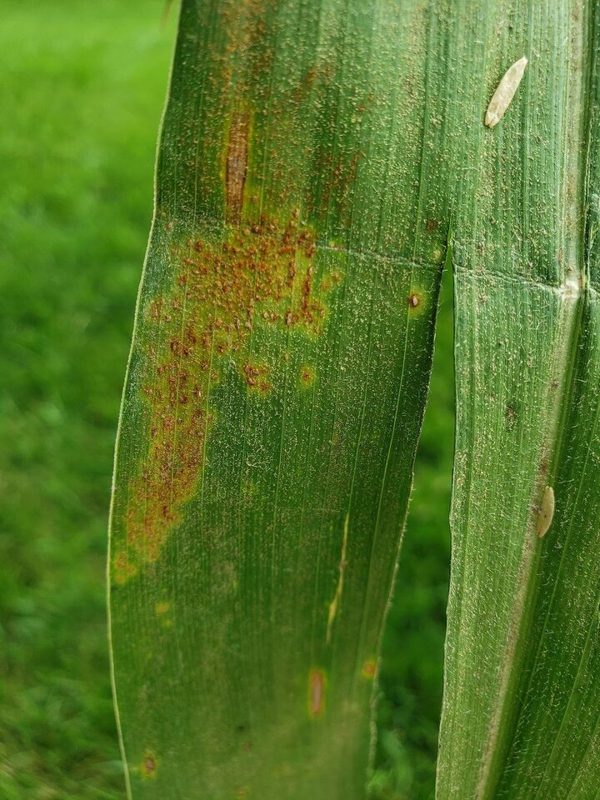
Need depth of the small brown spot near (316, 692) from the camera. -> 12.1 cm.
Can you estimate how wide the orange-brown pustule cluster near (202, 357) actually is? -> 1.2 cm.
Roughly how long would you say the orange-brown pustule cluster near (202, 357) is? -> 3.6 cm.
How much distance separates the camera from the orange-brown pustule cluster near (202, 357)? -> 10.2 cm.
